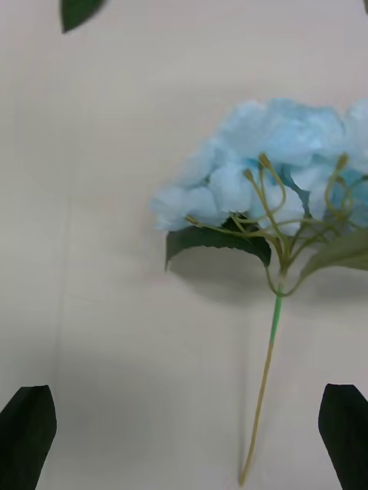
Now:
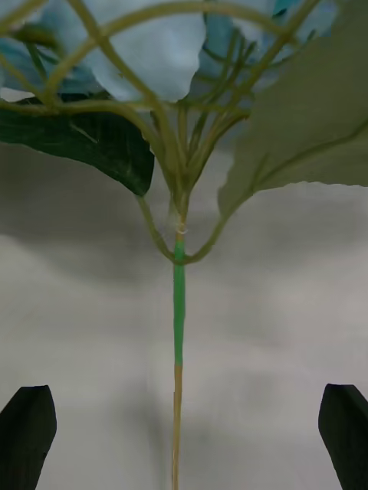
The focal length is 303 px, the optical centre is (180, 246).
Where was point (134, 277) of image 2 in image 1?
[250, 304]
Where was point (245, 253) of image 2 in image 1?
[313, 298]
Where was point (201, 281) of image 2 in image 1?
[287, 310]
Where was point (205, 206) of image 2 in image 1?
[293, 271]
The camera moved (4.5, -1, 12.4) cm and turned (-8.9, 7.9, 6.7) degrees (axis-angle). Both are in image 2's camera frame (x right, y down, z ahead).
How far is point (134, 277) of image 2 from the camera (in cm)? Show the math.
In image 1: (250, 304)
Lens distortion: small
With the camera's turn undone = (250, 304) rotated by (8.9, -7.9, -6.7) degrees = (210, 250)
Disparity in x = 210 - 134 = 76 px
Pixels from centre = 210 - 180 = 30 px
Depth = (focal length * move right - pixels from centre * move ahead) / disparity = (303 * 4.5 - 30 * 12.4) / 76 = (1363.5 - 372) / 76 = 991.5 / 76 = 13.0 cm
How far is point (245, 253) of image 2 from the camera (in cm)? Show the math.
In image 1: (313, 298)
Lens distortion: small
With the camera's turn undone = (313, 298) rotated by (8.9, -7.9, -6.7) degrees = (267, 237)
Disparity in x = 267 - 245 = 22 px
Pixels from centre = 267 - 180 = 87 px
Depth = (focal length * move right - pixels from centre * move ahead) / disparity = (303 * 4.5 - 87 * 12.4) / 22 = (1363.5 - 1078.8) / 22 = 284.7 / 22 = 12.9 cm
